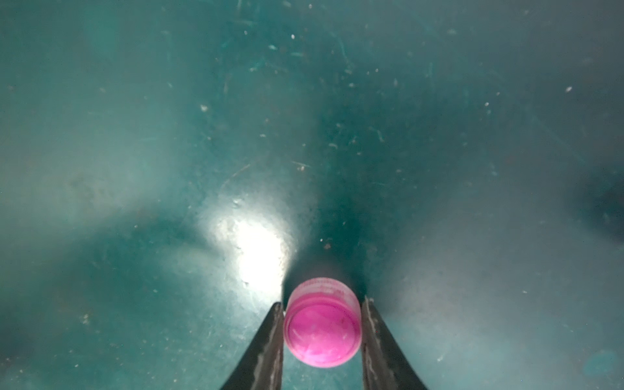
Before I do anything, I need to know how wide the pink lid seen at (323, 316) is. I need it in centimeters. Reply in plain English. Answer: Maybe 2.9 cm.
